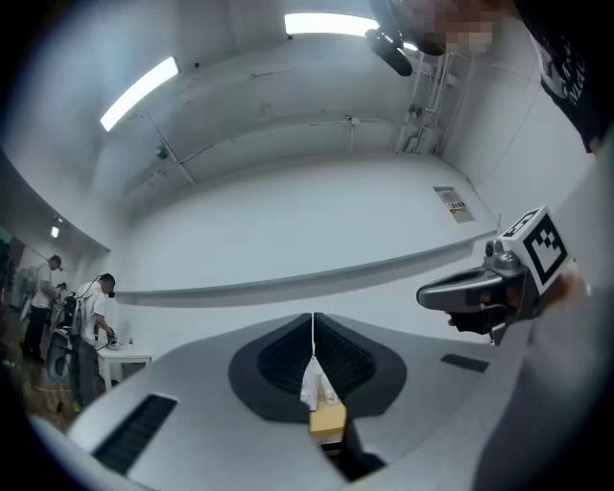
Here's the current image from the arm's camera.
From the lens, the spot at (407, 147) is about 168 centimeters away.
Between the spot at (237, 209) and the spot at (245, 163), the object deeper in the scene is the spot at (245, 163).
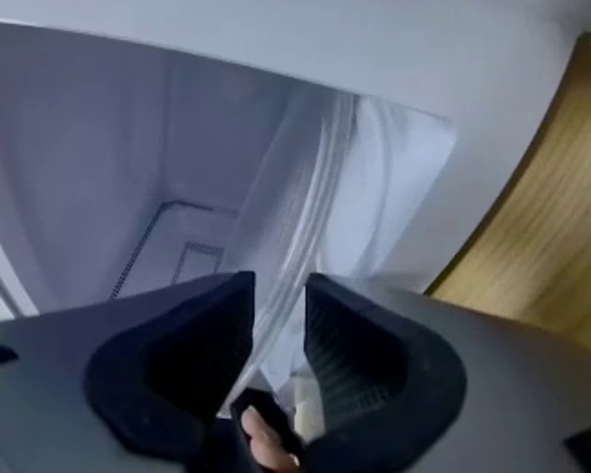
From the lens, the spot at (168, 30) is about 5 centimeters away.
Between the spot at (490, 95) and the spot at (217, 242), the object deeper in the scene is the spot at (217, 242).
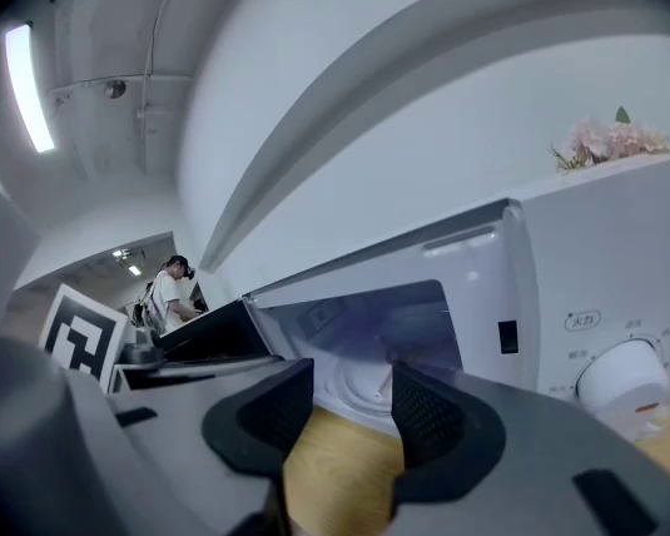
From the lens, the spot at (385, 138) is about 50 centimeters away.
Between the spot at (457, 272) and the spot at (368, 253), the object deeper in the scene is the spot at (368, 253).
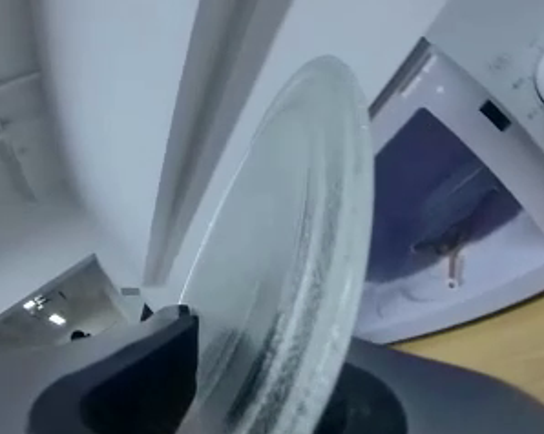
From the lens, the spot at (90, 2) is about 76 centimeters away.
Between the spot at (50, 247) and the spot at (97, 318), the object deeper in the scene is the spot at (97, 318).
